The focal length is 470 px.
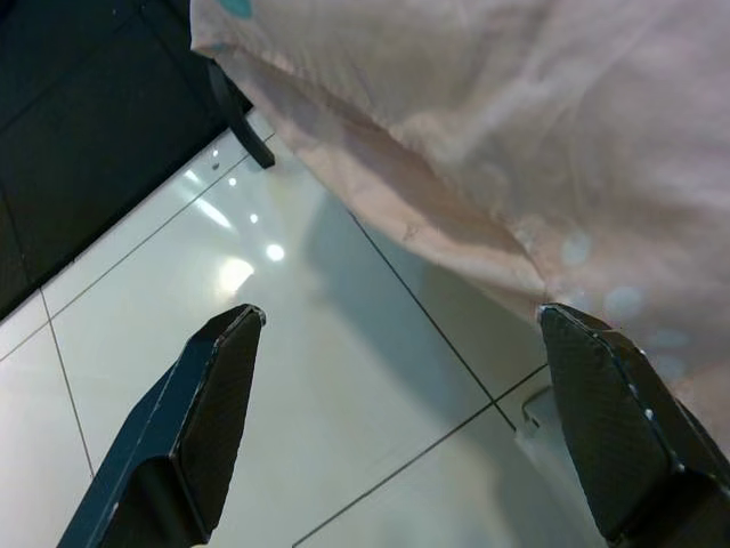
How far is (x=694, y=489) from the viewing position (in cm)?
6.7

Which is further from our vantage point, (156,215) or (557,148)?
(156,215)

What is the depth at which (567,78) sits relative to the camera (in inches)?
6.54

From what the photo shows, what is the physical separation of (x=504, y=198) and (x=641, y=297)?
76mm

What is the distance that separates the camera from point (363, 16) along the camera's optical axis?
8.74 inches

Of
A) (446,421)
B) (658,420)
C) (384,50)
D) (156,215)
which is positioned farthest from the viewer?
(156,215)

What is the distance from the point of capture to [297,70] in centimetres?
29.9

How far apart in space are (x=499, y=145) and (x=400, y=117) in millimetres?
70

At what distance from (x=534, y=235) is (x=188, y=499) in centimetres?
19.6

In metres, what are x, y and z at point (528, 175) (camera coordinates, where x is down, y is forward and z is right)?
(-0.043, 0.203, 0.069)

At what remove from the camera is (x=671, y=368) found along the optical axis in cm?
18.9

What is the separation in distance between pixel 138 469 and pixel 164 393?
0.01 m

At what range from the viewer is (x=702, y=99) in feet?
0.45

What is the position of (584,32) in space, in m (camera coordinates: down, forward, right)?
(-0.081, 0.155, 0.072)

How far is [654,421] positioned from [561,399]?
3.1cm

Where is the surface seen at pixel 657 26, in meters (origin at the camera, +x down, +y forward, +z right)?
(-0.075, 0.139, 0.087)

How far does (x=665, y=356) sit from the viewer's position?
0.19m

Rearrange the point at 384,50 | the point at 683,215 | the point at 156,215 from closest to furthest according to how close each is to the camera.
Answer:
the point at 683,215
the point at 384,50
the point at 156,215

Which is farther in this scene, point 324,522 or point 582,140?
point 324,522

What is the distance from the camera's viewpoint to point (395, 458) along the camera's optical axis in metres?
0.57

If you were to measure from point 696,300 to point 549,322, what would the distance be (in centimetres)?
8.6

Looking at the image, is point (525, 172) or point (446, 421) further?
point (446, 421)

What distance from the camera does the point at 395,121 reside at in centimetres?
25.9
